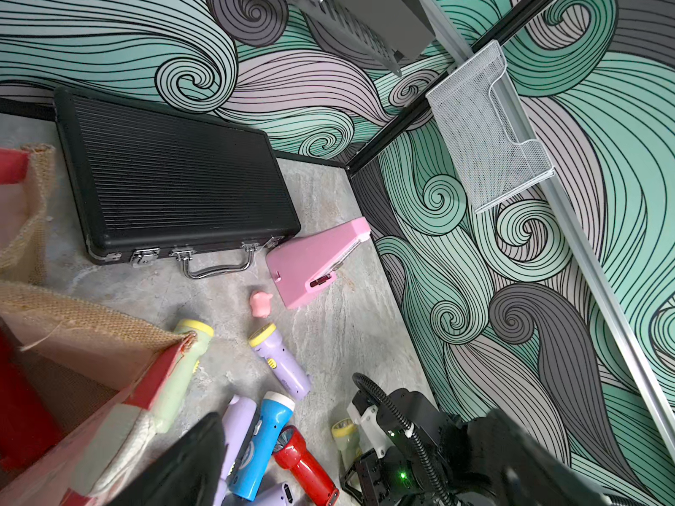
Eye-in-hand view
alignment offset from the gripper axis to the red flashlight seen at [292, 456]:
Left by 86 mm, then down by 325 mm.
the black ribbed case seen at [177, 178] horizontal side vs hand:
Left.
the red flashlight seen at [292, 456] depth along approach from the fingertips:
177 mm.
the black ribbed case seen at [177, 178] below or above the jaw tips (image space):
Above.
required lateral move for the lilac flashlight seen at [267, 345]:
Left.
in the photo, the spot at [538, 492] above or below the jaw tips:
Below.
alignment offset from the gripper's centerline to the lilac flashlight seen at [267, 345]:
Left by 131 mm, then down by 219 mm.
